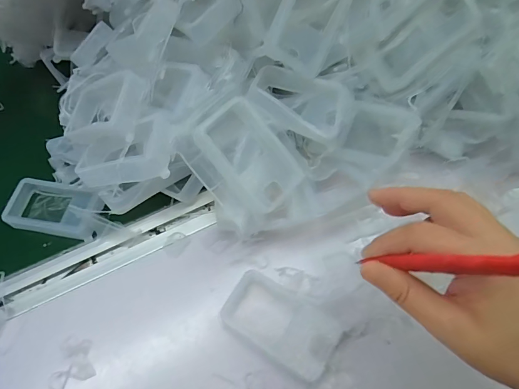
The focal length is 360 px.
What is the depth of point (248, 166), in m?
0.305
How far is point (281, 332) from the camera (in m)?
0.290
